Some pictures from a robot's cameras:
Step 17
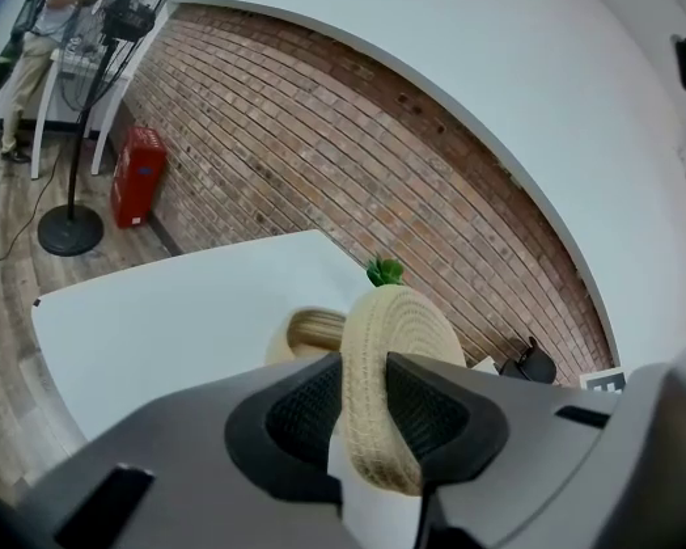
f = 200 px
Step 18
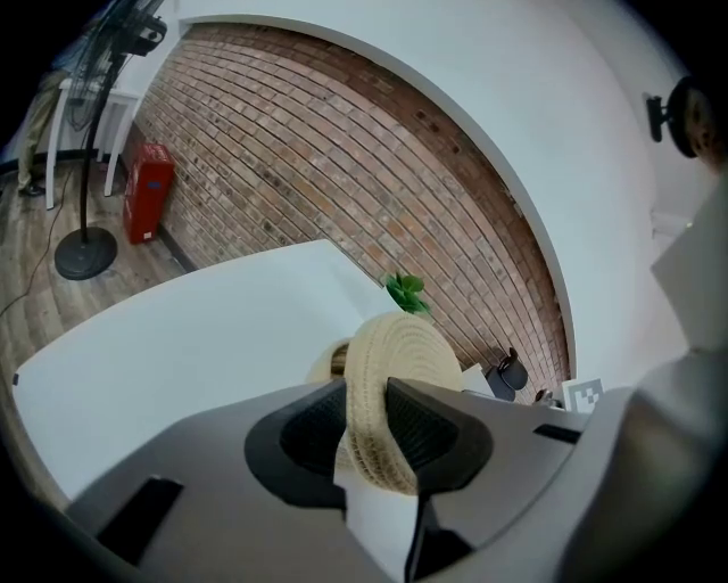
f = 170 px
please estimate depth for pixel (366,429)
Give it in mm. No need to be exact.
88
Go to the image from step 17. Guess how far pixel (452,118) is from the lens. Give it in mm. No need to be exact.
549
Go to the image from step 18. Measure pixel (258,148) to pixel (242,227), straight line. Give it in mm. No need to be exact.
365
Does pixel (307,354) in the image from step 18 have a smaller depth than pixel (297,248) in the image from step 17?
yes
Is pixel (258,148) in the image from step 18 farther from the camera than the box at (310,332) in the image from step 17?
yes
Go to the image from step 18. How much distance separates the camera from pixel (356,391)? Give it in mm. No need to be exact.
99
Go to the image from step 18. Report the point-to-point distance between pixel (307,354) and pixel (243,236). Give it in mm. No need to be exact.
767
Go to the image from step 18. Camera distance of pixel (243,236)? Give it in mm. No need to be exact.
698
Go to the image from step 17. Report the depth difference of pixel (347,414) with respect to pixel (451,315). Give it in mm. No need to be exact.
-698
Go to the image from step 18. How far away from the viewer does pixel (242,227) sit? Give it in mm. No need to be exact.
681
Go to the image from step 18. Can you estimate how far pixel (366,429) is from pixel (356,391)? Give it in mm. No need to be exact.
25
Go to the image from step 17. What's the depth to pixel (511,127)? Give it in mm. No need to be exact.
412
